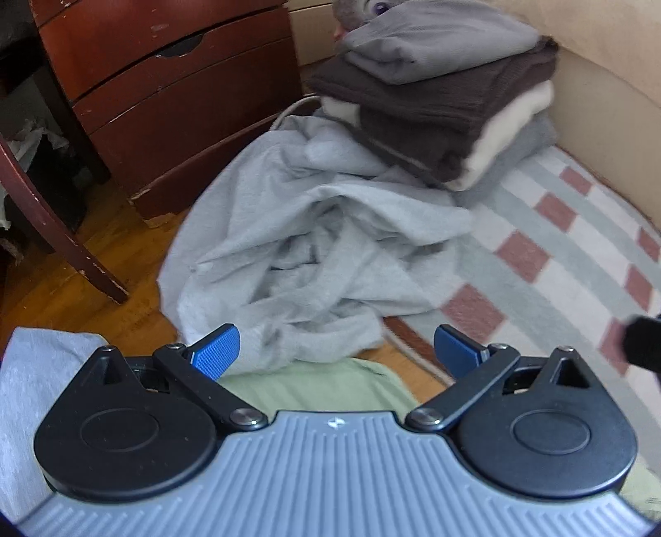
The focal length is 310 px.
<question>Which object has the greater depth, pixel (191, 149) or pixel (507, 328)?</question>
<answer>Pixel (191, 149)</answer>
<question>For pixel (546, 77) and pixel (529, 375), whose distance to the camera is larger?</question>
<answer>Pixel (546, 77)</answer>
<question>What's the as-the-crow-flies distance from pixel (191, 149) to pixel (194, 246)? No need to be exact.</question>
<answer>15cm</answer>
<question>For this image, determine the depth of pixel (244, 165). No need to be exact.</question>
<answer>40cm</answer>
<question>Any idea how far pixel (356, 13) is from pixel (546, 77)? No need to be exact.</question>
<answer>35cm</answer>
